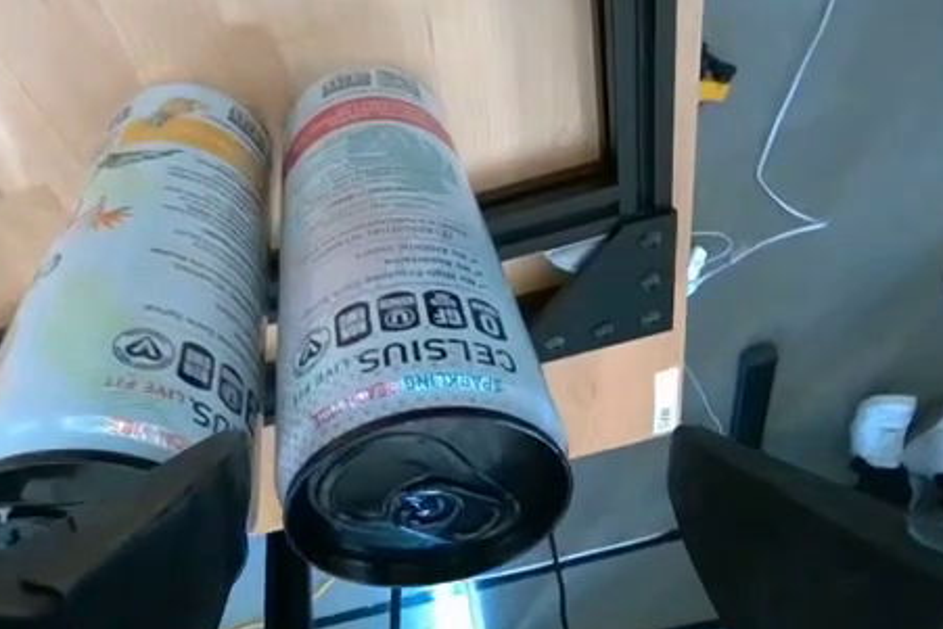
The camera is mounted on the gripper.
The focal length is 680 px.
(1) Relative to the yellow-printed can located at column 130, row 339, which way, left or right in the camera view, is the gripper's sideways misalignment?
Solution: right
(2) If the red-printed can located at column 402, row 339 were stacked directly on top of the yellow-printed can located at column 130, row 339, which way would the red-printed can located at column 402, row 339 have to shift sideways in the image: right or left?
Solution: left
